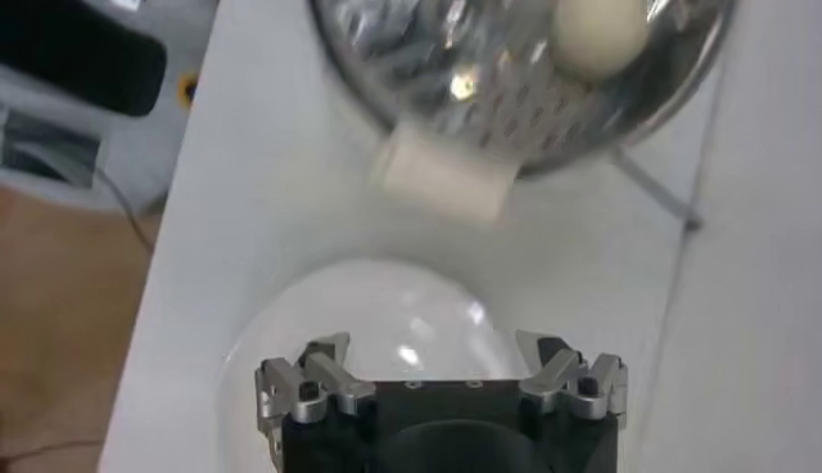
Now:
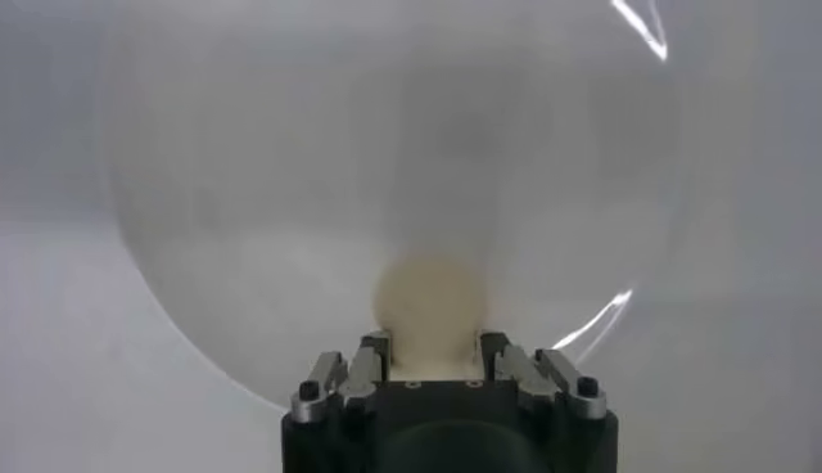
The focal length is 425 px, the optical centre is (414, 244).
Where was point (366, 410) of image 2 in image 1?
on the gripper
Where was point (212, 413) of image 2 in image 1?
out of view
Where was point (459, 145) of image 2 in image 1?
hidden
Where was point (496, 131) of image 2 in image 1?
hidden
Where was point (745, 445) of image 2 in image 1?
out of view
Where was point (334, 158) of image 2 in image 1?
hidden
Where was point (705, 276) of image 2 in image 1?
out of view
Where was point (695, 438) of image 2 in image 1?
out of view
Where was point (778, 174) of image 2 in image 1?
hidden
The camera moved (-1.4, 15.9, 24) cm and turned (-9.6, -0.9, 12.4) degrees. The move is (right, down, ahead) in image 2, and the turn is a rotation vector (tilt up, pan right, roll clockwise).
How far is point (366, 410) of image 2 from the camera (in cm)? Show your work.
Match in image 1: it moves with the camera, so can't triangulate
Depth ≈ 14.7 cm
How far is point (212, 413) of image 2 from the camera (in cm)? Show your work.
Match in image 1: out of view, so can't triangulate
Depth ≈ 24.3 cm
